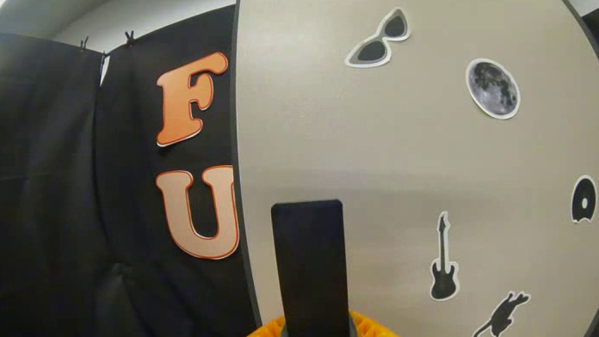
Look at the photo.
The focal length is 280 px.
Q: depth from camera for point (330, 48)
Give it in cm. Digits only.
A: 15.3
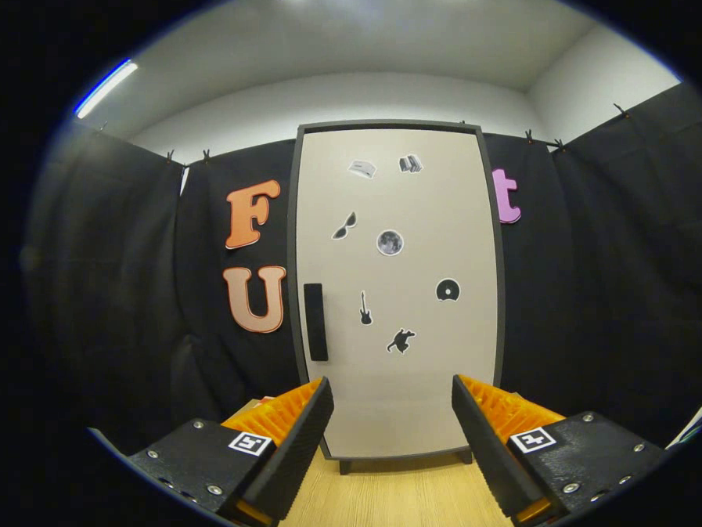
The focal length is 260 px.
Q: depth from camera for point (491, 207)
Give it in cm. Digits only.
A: 34.3
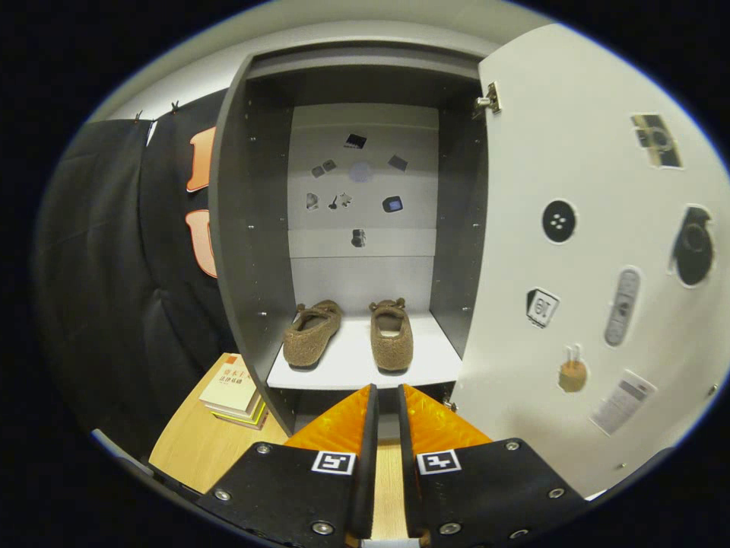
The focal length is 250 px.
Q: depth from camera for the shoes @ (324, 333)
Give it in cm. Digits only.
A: 43.0
